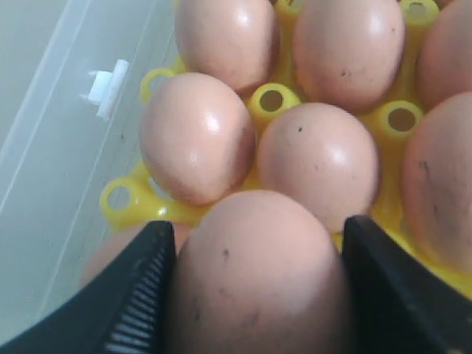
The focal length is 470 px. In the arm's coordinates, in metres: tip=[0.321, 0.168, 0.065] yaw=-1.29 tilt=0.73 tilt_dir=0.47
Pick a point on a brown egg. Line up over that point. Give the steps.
Brown egg: at (260, 299)
Going straight down, the gripper lands at: (258, 255)
Gap right in the picture ≈ 0.005 m
Gap up in the picture ≈ -0.010 m
Picture right, in the arm's axes = (cos(yaw), sin(yaw)) = (cos(-1.29), sin(-1.29)) = (0.277, -0.961)
Picture up, in the arm's axes = (-sin(yaw), cos(yaw)) = (0.961, 0.277)
Move = gap right · picture right + gap up · picture up = 0.005 · (0.277, -0.961) + (-0.010) · (0.961, 0.277) = (-0.008, -0.008) m
Target = tip + move = (0.321, 0.168) + (-0.008, -0.008) = (0.313, 0.160) m
Length of the move = √((-0.008)² + (-0.008)²) = 0.011 m
Lined up already (within 0.02 m)? 0.011 < 0.02, so yes
